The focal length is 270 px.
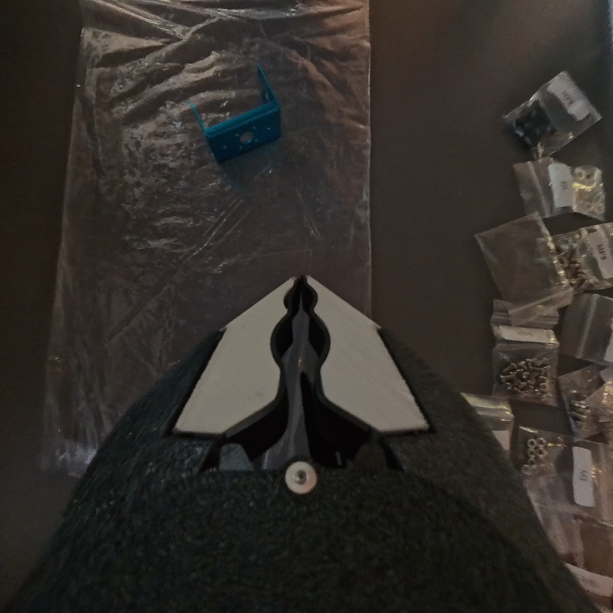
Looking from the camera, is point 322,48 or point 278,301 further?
point 322,48

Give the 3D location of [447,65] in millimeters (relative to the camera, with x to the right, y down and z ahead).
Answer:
(93, -159, 177)

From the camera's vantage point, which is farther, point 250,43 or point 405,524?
point 250,43

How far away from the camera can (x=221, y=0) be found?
169mm

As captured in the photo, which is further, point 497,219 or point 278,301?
point 497,219

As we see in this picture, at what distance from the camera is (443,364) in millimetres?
160

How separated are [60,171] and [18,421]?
139mm

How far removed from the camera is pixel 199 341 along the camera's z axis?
0.493 ft

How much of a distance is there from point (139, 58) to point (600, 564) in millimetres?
401

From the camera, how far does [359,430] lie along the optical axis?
65 mm

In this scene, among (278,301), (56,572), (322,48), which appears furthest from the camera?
(322,48)

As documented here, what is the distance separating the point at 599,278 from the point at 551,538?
0.16 meters

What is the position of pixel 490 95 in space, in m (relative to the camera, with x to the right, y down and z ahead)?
(0.121, -0.139, 0.178)

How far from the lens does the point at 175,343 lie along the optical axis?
0.15 m

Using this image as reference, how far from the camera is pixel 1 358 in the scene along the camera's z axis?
0.14m

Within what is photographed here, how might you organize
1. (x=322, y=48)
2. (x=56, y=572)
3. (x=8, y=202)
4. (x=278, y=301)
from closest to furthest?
(x=56, y=572)
(x=278, y=301)
(x=8, y=202)
(x=322, y=48)

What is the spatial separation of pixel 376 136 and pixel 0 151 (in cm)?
22.0

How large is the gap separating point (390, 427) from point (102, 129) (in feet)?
0.70

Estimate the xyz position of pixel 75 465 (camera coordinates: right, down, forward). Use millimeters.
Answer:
(-120, 83, 139)

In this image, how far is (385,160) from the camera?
0.17 meters

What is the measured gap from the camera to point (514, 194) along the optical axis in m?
0.17

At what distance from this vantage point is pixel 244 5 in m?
0.17

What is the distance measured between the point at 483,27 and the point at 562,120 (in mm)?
82
